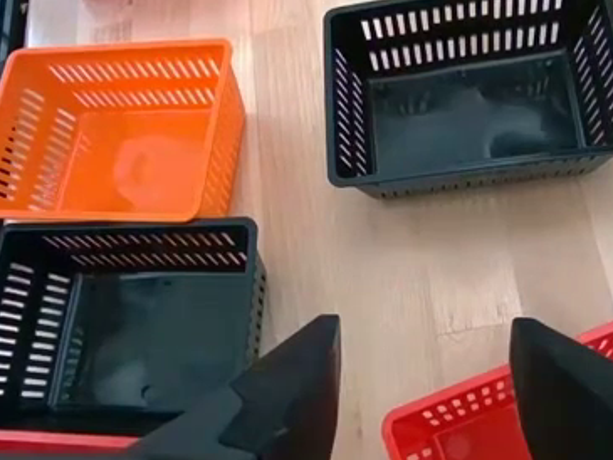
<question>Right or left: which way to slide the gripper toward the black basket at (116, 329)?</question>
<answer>That's left.</answer>
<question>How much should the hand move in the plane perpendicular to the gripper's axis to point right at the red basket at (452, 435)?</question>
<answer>Correction is 2.9 cm to the right and 14.0 cm down.</answer>
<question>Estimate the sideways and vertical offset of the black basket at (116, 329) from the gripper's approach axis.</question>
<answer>In the tool frame, pointing the fingers straight at the black basket at (116, 329) calls for a shift of 17.6 cm to the left and 11.4 cm down.</answer>
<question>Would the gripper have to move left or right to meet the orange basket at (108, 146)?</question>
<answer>My answer: left.</answer>
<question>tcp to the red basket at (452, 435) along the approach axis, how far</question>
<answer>Close to 14.0 cm.</answer>
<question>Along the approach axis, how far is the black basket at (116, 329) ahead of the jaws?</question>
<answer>20.7 cm forward.</answer>
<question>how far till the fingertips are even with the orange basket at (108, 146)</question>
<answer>29.1 cm forward.</answer>
